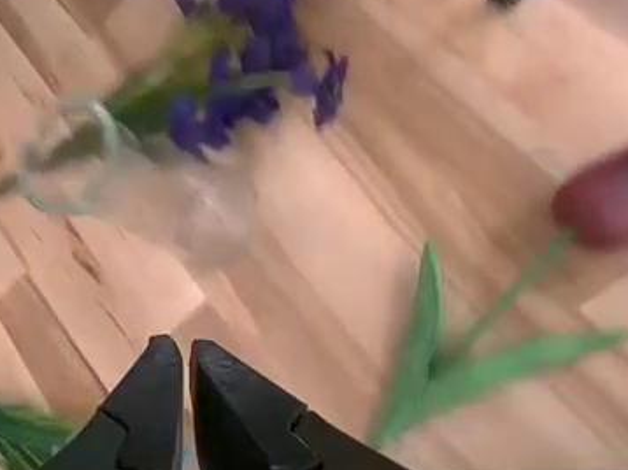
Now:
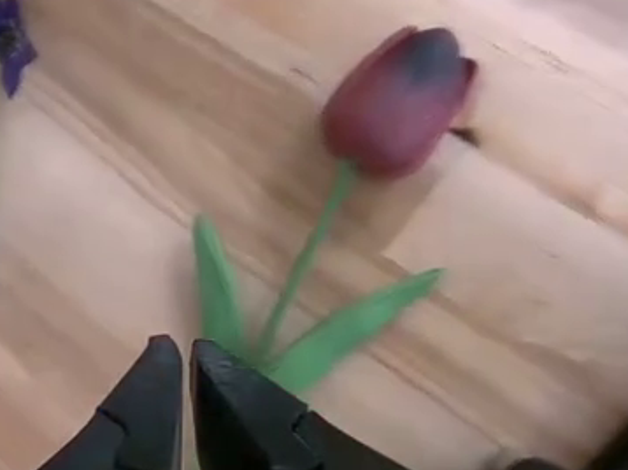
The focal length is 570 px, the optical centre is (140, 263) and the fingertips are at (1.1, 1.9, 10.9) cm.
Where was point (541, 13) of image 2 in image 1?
out of view
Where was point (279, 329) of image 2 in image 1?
[474, 344]
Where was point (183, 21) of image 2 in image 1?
[454, 95]
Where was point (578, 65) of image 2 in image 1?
out of view
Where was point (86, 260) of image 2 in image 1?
[328, 256]
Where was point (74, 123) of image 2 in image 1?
[343, 152]
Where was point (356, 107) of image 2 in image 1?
[591, 192]
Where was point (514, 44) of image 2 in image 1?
out of view
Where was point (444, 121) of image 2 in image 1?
out of view
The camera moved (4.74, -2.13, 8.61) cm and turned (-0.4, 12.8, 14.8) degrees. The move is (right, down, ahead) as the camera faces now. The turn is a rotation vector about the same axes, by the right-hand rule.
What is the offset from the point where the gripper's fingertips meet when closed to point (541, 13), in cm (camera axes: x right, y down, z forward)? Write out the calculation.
Same point in image 1: out of view, so can't triangulate
Estimated depth ≈ 18.3 cm
Right of the camera ≈ 13.0 cm
Down from the camera ≈ -8.2 cm
From the fingertips = (right, down, depth) − fingertips = (13.0, -8.2, 18.3) − (1.1, 1.9, 10.9) = (11.9, -10.1, 7.4) cm
Would closing now pinch that exact spot? no
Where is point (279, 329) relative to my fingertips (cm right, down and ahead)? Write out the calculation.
Same point in image 1: (474, 344)
Lens distortion: small
Corrected for the turn = (474, 344) rotated by (0.4, -12.8, -14.8) degrees = (329, 268)
Disparity in y = 268 − 329 = -61 px
Pixels from centre = 268 − 263 = 5 px
Depth = (focal length × move down − pixels from centre × move ahead) / disparity = (570 × (-2.13) − 5 × 8.61) / (-61) = (-1214.1 − 43.05) / (-61) = -1257.15 / (-61) = 20.6 cm
Right of the camera = (x − centre x) × depth / focal length = (279 − 140) × 20.6 / 570 = 5.0 cm
Down from the camera = (y − centre y) × depth / focal length = (329 − 263) × 20.6 / 570 = 2.4 cm
From the fingertips = (right, down, depth) − fingertips = (5.0, 2.4, 20.6) − (1.1, 1.9, 10.9) = (3.9, 0.5, 9.7) cm
Would closing now pinch that exact spot? no
